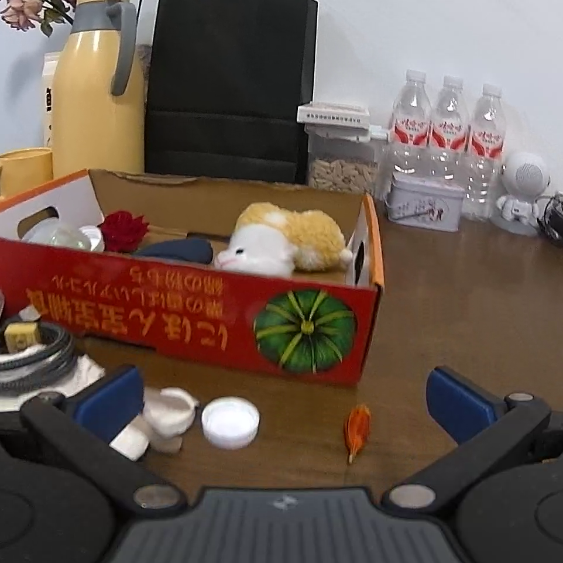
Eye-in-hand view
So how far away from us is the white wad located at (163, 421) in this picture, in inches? 8.2 in.
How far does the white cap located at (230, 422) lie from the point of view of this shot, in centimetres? 21.4 cm.
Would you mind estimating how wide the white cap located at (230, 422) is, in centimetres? 3.0 cm.
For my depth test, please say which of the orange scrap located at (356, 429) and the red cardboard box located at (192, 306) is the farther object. The red cardboard box.
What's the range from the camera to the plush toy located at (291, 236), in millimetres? 382 mm.
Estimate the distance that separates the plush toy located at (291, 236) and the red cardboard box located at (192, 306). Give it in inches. 5.9 in.
